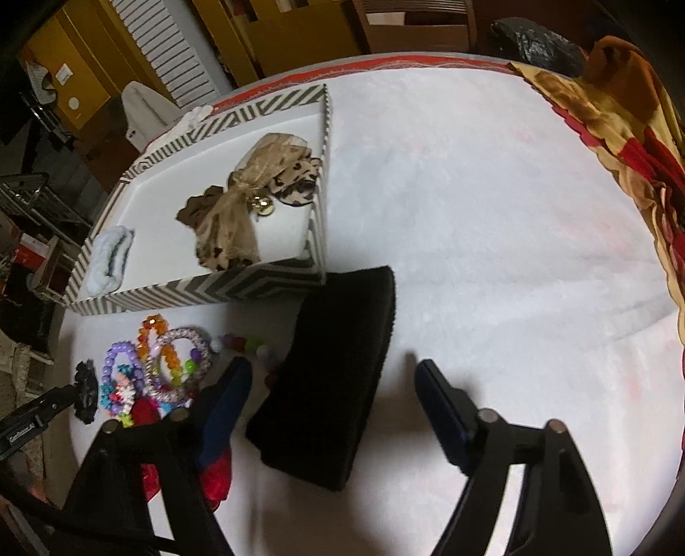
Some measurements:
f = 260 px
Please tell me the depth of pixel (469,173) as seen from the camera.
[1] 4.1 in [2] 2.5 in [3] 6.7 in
[3] 6.7 in
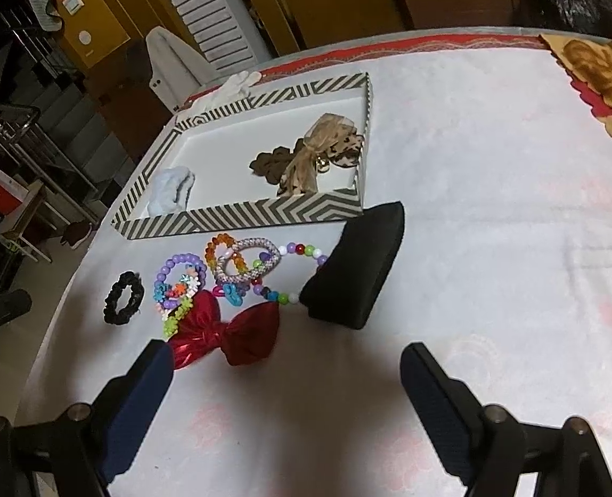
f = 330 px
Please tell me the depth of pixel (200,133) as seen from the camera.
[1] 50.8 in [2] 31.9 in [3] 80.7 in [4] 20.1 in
[4] 20.1 in
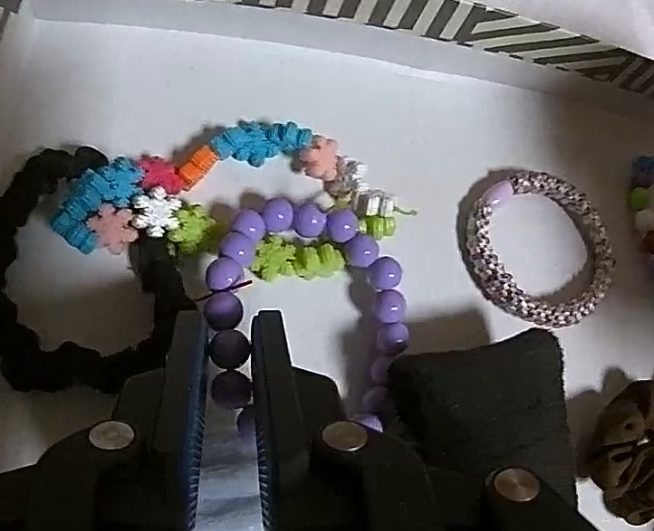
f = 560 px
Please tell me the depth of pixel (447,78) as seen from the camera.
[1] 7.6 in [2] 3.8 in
[1] 7.6 in
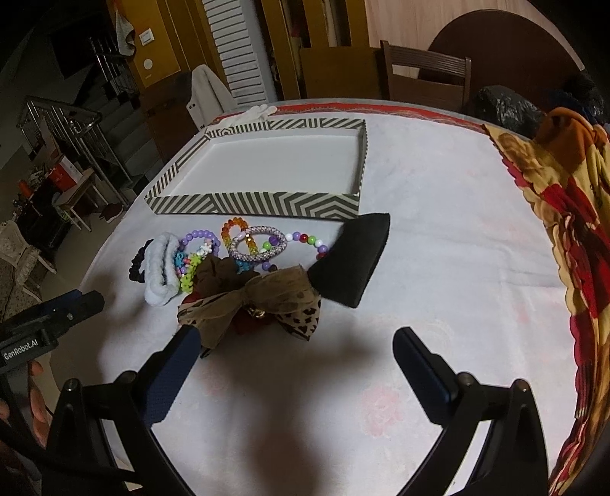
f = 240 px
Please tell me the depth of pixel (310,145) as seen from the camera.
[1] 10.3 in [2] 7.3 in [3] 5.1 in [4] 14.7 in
[4] 14.7 in
